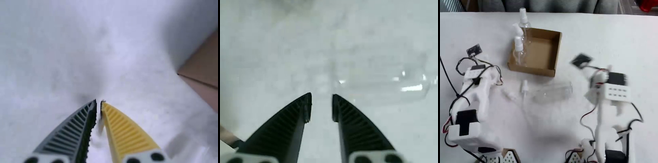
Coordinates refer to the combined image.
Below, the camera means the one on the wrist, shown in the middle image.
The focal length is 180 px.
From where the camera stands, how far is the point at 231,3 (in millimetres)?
174

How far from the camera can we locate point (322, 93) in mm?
213

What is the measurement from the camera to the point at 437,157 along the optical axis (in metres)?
0.269

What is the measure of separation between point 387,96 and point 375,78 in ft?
0.093

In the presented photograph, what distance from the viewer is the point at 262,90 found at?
20.4cm

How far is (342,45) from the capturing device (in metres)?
0.198

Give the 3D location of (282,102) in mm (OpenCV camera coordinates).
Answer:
(-54, 25, 212)

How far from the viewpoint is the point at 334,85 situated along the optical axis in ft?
0.710

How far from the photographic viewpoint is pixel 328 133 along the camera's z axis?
0.232 m

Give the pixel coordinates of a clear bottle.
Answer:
(383, 83)

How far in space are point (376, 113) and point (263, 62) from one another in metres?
0.148

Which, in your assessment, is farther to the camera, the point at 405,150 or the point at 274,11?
the point at 405,150

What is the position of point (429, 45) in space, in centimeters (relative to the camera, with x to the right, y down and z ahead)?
(11.5, -4.1, 21.1)

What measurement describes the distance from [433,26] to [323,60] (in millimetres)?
129

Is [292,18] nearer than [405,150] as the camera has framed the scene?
Yes

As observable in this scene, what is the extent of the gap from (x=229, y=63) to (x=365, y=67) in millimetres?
149

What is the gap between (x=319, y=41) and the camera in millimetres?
194

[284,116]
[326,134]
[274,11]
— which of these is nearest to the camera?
[284,116]
